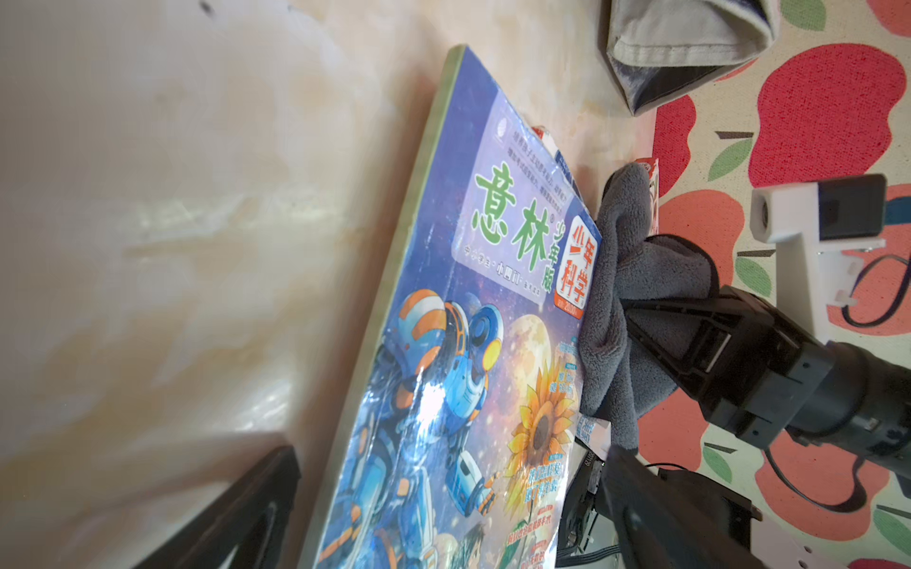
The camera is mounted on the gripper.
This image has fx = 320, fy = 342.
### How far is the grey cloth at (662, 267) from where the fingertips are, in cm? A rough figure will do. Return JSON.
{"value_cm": 20}

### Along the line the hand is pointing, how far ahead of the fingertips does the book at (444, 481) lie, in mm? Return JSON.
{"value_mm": 9}

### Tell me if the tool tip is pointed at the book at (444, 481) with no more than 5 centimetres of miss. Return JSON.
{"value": true}

